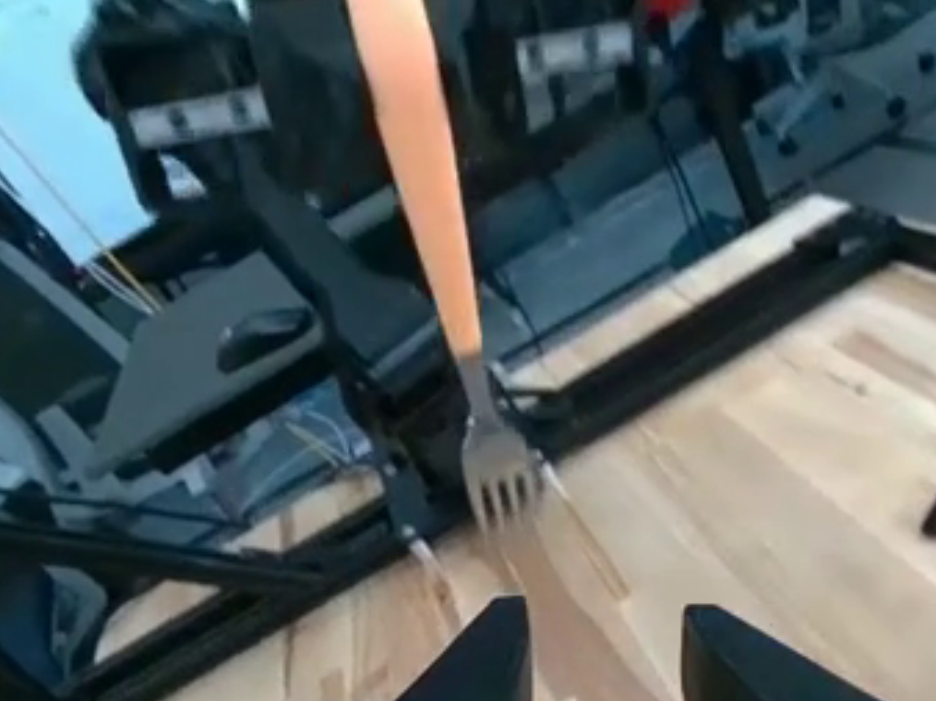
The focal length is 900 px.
TCP correction for the handle located at (394, 67) = left: 5.0 cm / up: 7.5 cm
the handle located at (394, 67) offset from the fingertips along pointing direction = 16.2 cm
